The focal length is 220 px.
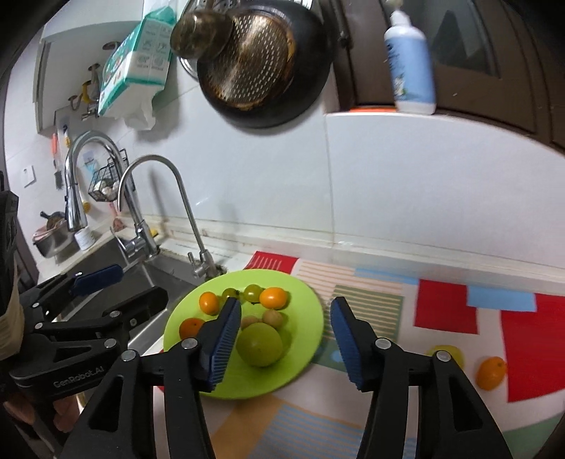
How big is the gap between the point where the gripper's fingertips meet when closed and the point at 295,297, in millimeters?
177

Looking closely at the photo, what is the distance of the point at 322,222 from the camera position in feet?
1.154

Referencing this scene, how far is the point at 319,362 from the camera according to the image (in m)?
0.221

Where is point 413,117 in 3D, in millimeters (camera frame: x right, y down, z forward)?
(159, -156, 204)

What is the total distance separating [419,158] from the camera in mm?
227

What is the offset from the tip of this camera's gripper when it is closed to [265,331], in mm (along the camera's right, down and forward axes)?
(-23, 56, 87)

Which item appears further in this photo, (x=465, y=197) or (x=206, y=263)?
(x=206, y=263)

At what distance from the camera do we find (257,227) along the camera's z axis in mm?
426

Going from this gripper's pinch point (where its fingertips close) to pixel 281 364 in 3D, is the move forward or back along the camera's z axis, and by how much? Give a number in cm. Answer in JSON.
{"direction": "forward", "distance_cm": 8.3}

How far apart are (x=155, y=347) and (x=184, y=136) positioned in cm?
41.0

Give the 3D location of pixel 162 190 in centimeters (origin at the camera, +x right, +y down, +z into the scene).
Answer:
(-34.8, -14.8, 53.2)

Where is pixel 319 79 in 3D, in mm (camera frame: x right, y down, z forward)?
(44, -211, 221)

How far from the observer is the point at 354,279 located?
323 millimetres

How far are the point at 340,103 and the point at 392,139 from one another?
0.119 m

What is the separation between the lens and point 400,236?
0.295 meters

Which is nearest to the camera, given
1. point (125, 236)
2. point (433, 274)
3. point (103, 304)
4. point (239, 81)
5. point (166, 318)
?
point (239, 81)

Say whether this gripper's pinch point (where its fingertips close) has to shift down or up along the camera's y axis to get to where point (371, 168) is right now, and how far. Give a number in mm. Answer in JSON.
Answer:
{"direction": "up", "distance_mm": 137}

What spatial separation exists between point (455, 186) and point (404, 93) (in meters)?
0.139

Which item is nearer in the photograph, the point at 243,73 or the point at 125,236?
the point at 243,73

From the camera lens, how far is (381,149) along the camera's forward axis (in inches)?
9.74

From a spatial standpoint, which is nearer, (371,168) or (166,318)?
(371,168)

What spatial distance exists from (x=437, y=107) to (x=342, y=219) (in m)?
0.246

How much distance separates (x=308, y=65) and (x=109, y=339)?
0.317 m

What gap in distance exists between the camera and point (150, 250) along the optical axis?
53.5 cm

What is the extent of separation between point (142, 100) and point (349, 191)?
447 mm

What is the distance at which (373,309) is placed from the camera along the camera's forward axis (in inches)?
10.73

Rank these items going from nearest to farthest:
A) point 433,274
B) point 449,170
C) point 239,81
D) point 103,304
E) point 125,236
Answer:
point 449,170 < point 239,81 < point 433,274 < point 103,304 < point 125,236
